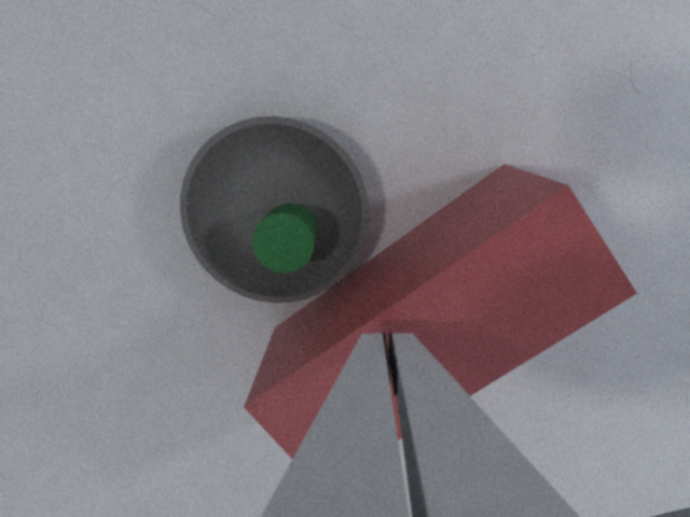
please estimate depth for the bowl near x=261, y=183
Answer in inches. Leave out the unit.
8.6
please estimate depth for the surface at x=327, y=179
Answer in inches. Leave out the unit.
8.5
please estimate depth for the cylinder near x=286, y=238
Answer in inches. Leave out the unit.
7.9
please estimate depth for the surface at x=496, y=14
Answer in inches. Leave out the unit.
7.8
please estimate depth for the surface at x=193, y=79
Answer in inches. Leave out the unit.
8.2
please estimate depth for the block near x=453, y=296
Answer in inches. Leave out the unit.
6.4
